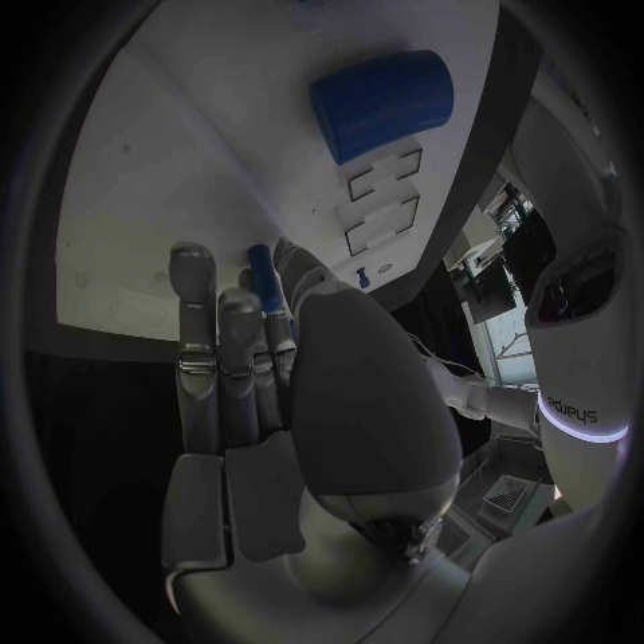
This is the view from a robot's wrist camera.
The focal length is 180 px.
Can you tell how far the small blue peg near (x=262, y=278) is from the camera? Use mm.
118 millimeters from the camera.

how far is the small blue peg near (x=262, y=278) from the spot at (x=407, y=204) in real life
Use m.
Around 0.123 meters, point to point.

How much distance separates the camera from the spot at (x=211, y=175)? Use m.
I'd say 0.066 meters.

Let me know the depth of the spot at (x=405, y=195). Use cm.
Its depth is about 12.1 centimeters.

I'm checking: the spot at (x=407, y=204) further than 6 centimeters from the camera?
yes

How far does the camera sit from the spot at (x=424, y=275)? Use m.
Approximately 0.438 meters.

